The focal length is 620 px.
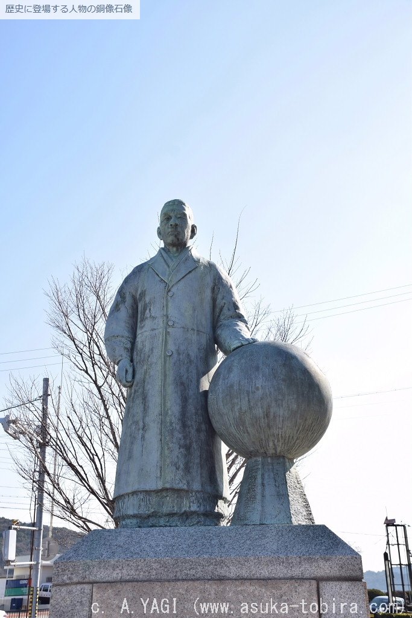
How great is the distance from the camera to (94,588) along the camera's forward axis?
379cm

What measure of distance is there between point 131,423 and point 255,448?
1.09 meters

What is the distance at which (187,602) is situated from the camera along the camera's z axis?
3.70 m

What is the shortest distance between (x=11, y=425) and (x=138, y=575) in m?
8.61

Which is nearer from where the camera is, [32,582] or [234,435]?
[234,435]

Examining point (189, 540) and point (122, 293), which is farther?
point (122, 293)

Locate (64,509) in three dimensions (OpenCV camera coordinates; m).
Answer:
(-2.46, 3.49, 10.80)

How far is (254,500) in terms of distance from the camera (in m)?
4.26

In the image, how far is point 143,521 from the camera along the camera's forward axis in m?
4.48

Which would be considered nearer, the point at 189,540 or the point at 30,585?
the point at 189,540

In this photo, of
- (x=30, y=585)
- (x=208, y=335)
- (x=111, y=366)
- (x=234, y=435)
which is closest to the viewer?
(x=234, y=435)

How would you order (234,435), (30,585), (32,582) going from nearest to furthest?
(234,435) → (32,582) → (30,585)

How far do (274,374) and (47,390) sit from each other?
902cm

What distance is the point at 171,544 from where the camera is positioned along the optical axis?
391 cm

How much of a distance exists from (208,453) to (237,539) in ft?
3.11

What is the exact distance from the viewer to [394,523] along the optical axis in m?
17.4

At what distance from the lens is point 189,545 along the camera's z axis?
3.87m

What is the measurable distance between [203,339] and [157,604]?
2.10 metres

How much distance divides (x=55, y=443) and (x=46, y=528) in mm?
53247

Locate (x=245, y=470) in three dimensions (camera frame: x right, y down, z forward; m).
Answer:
(0.29, 1.20, 4.60)

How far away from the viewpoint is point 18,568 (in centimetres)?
5406

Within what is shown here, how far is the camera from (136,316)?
538 cm

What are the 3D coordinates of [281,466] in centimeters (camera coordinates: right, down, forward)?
(53, 111, 435)
